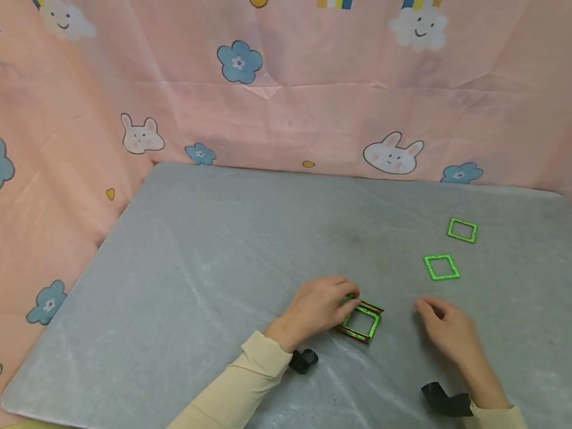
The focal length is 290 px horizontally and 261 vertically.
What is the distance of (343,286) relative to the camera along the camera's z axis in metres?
0.430

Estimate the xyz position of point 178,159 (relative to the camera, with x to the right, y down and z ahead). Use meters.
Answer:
(-0.279, -0.159, 0.766)

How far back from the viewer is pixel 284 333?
0.405 m

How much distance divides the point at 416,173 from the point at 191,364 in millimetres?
627

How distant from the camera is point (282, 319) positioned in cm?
42.1

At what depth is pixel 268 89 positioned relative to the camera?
567mm

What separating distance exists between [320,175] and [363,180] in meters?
0.107

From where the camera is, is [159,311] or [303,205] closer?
[159,311]

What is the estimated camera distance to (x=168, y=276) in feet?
1.907

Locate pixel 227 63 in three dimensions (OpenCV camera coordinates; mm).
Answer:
(-111, -315, 549)

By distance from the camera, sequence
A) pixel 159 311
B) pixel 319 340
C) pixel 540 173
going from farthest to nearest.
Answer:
pixel 540 173, pixel 159 311, pixel 319 340

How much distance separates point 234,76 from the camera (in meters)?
0.567

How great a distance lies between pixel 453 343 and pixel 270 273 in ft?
1.067

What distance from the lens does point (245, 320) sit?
0.518 metres

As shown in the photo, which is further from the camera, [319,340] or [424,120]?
[424,120]

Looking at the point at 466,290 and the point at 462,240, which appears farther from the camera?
the point at 462,240

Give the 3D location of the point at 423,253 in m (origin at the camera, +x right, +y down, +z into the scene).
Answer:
(0.275, 0.086, 0.563)

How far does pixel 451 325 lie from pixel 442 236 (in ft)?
0.781

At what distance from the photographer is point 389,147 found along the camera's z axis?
620 millimetres

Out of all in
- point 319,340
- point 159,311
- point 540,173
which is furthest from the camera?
point 540,173

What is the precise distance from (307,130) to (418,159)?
0.860ft

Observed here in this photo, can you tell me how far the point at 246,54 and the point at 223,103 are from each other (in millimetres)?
120

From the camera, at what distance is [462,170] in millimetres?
638
